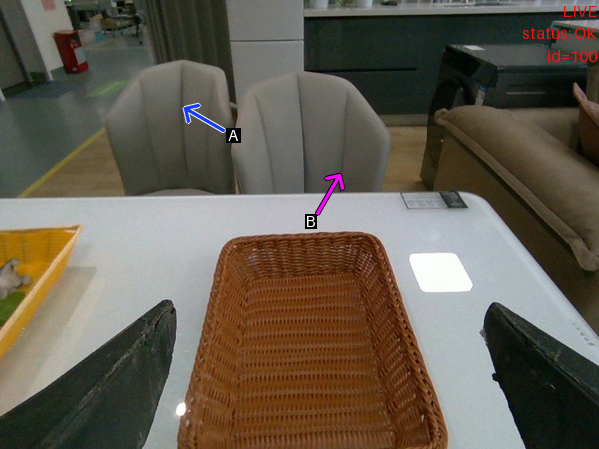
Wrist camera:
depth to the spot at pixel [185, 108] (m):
1.346
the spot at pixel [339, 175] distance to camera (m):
1.140
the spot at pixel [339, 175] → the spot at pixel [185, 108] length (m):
0.634
